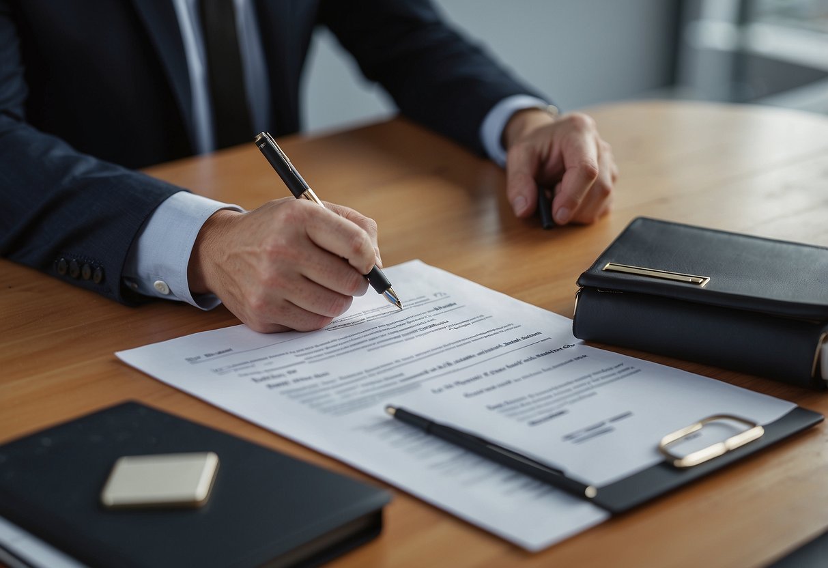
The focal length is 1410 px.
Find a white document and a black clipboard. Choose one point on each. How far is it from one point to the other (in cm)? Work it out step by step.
White document: at (459, 390), depth ≈ 73.5 cm
Black clipboard: at (688, 474), depth ≈ 65.8 cm
Gap in the image plane ≈ 10.9 cm
Depth gap = 73.5 − 65.8 = 7.7 cm
Straight-line distance = √(gap in the image plane² + depth gap²) = √(10.9² + 7.7²) = 13.3 cm
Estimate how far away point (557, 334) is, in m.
0.808
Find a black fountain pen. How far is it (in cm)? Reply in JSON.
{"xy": [496, 454], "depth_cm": 66.6}
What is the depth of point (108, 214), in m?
0.901
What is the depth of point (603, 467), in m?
0.663
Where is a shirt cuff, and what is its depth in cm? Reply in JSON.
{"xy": [170, 249], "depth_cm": 85.9}
